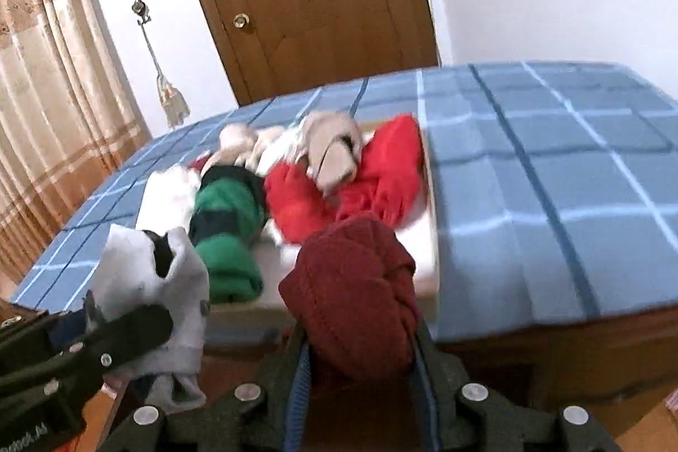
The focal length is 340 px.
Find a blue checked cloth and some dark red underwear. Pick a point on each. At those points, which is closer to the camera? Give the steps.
Blue checked cloth: at (577, 166), depth ≈ 27.9 cm
Dark red underwear: at (354, 295), depth ≈ 9.8 cm
Comparison: 9.8 < 27.9
Closer: dark red underwear
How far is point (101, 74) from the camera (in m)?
0.97
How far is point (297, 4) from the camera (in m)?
1.12
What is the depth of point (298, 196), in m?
0.26
